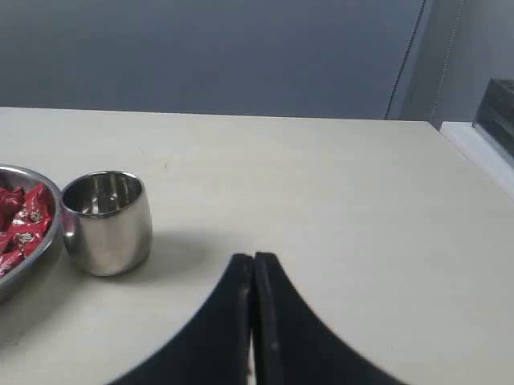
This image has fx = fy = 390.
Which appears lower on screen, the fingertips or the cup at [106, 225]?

The fingertips.

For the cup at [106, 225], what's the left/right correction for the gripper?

11.7 centimetres to the left.

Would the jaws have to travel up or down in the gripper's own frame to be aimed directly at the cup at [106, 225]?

Down.

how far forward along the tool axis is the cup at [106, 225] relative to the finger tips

Approximately 18.4 centimetres.

